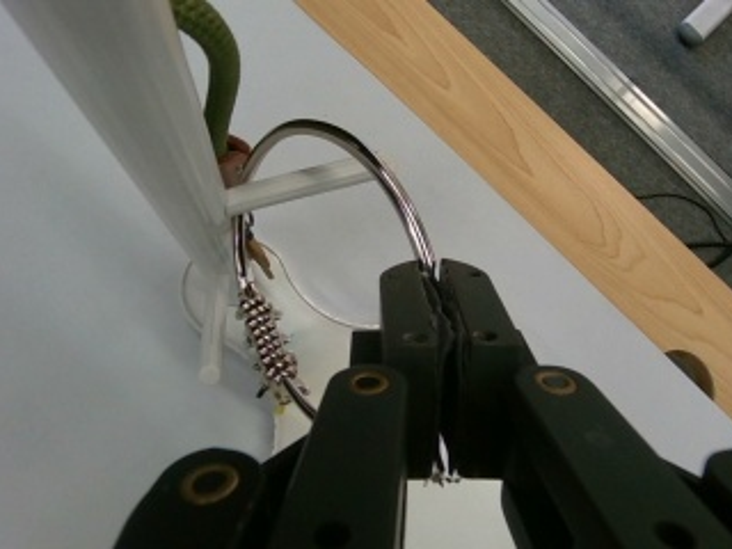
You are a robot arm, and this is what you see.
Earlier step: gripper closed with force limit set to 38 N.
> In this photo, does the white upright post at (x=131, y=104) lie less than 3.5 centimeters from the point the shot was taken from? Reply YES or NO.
NO
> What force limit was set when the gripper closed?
The force limit was set to 38 N.
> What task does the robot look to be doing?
Hanging a ring on a peg or taking it off
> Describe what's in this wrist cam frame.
A black two-finger gripper holds a shiny metal ring near a white post with short pegs, over a pale tabletop with a wood-look edge.
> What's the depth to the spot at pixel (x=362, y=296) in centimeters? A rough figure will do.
29 centimeters
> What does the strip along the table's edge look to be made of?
It looks like wood or a wood-grain laminate.
